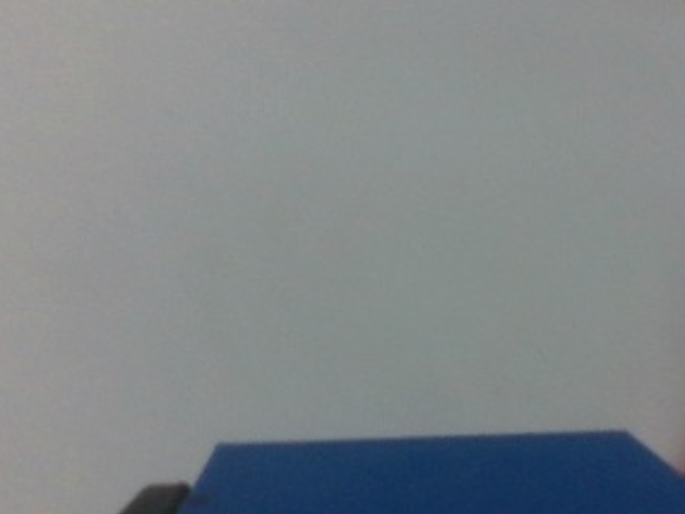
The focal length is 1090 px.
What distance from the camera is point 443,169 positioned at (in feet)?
1.160

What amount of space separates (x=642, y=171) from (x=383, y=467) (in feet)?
0.841

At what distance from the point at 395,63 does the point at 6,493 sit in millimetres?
179

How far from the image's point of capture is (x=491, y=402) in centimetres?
33.9

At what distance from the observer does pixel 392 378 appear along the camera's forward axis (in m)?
0.339

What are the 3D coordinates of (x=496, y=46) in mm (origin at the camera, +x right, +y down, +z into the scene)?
(51, -70, 363)

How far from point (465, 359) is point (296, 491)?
0.226m

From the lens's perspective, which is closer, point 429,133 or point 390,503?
point 390,503

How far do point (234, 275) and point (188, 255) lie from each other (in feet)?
0.050

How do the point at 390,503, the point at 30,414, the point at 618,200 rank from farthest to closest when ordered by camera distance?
the point at 618,200 > the point at 30,414 > the point at 390,503

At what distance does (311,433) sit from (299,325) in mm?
34

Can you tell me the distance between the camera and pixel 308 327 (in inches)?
13.41

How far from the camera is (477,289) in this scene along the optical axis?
34.6 cm

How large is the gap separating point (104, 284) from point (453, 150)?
0.118 metres

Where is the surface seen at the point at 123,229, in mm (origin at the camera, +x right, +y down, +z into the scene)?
(-67, -8, 344)

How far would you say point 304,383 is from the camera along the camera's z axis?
0.337 m

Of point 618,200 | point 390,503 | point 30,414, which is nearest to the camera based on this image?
point 390,503

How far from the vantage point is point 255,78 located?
1.169 feet

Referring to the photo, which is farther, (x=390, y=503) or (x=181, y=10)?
(x=181, y=10)

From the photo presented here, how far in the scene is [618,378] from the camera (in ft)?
1.121

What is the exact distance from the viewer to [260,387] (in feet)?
1.102

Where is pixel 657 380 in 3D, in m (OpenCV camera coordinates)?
(0.101, 0.040, 0.342)

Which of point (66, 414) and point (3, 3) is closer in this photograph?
point (66, 414)
